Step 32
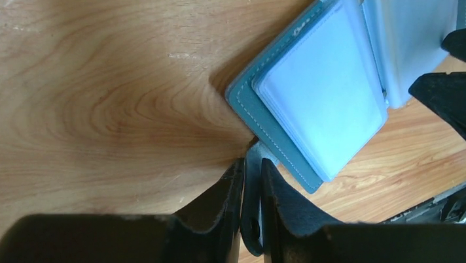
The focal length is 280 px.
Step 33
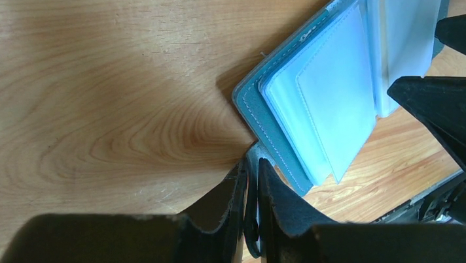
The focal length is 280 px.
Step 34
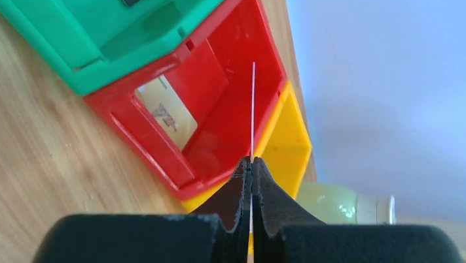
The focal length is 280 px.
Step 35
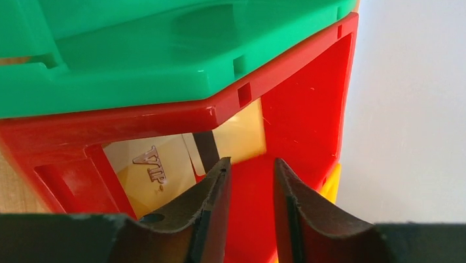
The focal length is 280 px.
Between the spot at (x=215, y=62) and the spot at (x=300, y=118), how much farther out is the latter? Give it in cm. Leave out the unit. 14.1
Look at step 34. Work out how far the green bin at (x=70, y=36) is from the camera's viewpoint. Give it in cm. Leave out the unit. 16.9
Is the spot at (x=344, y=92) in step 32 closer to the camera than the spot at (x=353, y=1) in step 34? Yes
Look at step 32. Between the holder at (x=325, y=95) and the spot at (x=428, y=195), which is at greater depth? spot at (x=428, y=195)
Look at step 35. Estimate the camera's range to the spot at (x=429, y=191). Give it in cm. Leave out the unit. 42.4
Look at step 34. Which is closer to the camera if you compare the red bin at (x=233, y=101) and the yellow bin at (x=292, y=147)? red bin
